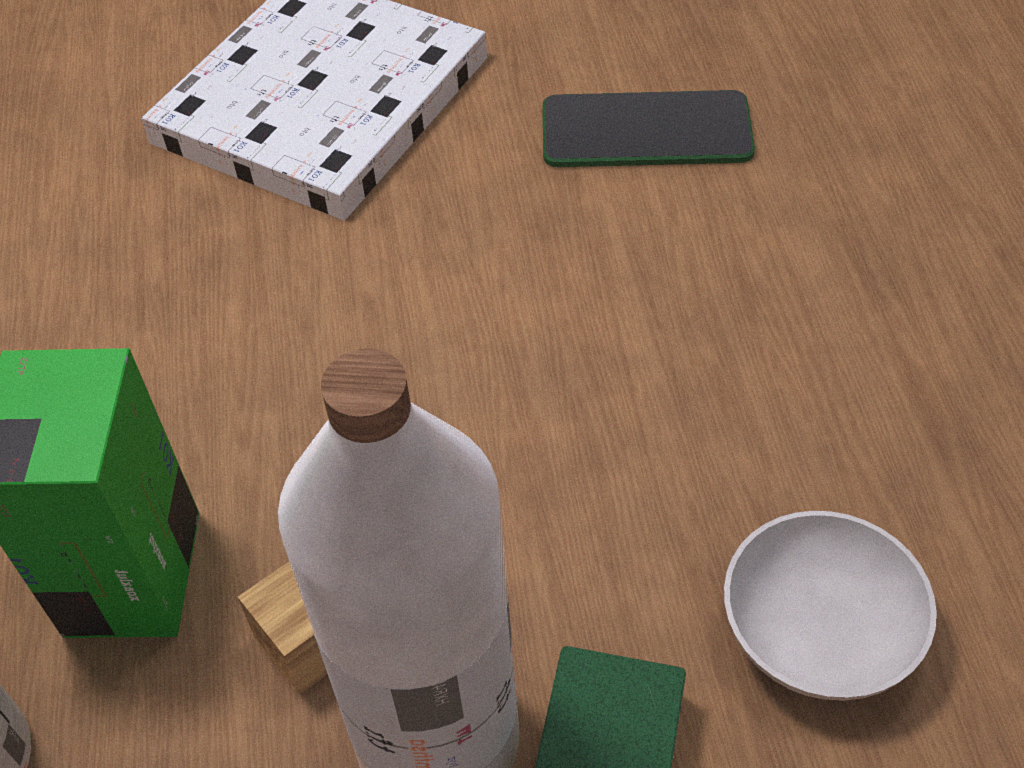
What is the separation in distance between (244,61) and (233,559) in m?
0.430

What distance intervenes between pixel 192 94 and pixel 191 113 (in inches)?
0.86

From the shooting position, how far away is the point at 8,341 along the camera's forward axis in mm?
889

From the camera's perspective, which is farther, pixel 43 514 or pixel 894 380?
pixel 894 380

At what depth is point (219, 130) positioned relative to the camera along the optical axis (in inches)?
38.24

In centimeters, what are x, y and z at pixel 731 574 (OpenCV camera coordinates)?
(12.0, 10.4, 72.0)

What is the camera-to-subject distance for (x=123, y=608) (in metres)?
0.722

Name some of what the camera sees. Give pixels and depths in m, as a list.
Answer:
- phone (647, 128): 0.982 m
- box (92, 494): 0.630 m

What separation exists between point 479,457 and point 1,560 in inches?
15.67

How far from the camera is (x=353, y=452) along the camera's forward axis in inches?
18.48

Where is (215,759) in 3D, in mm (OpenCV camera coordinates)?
(-158, 201, 704)

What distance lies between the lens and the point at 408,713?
22.71 inches

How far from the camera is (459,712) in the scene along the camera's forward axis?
589 mm

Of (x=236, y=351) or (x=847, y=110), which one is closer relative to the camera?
(x=236, y=351)

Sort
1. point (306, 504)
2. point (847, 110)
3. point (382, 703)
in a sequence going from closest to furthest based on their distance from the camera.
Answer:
point (306, 504) → point (382, 703) → point (847, 110)

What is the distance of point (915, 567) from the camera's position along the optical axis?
28.31 inches

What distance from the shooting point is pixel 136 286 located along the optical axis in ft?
3.004

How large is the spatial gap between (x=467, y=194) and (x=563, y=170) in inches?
2.91
